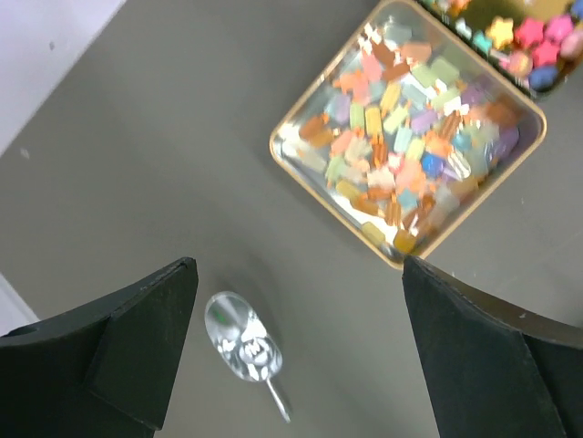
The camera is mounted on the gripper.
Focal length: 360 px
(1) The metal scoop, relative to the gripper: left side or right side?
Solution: Left, I think.
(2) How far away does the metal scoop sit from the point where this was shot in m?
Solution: Approximately 0.378 meters.
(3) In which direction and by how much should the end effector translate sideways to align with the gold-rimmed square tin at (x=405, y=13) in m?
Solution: From here, 0.101 meters to the right.
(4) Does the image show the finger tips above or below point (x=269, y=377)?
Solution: The finger tips appear above point (x=269, y=377) in the image.
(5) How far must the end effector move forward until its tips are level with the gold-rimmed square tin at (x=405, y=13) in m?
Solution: Something like 0.286 meters.
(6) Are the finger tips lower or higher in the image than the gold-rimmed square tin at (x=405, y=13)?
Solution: In the image, the finger tips appear lower than the gold-rimmed square tin at (x=405, y=13).
